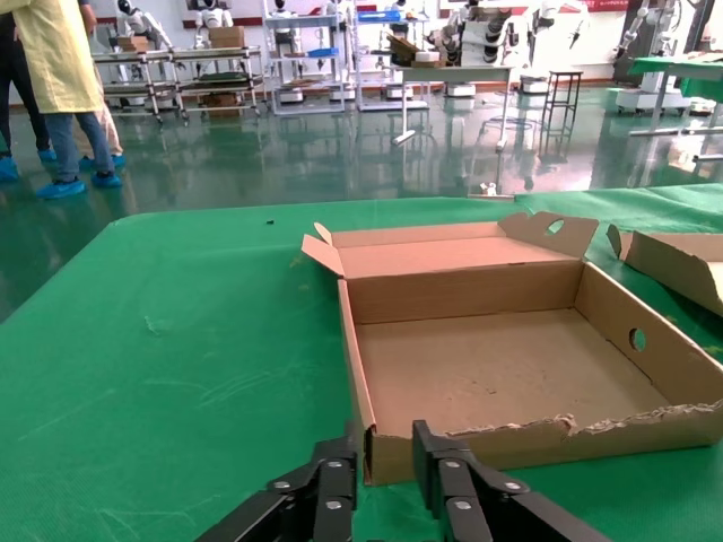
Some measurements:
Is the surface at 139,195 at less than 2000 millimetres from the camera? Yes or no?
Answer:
no
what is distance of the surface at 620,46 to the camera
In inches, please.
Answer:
Looking through the camera, the surface at 620,46 is about 173.2 inches away.
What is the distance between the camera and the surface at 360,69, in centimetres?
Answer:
The estimated depth of the surface at 360,69 from the camera is 436.0 centimetres.
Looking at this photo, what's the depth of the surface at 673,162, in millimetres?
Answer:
Seen from the camera, the surface at 673,162 lies at a depth of 2994 millimetres.
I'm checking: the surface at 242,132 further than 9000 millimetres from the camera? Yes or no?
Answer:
no
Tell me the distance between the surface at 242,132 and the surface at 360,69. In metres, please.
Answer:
The surface at 360,69 lies at a distance from the surface at 242,132 of about 1.335 metres.
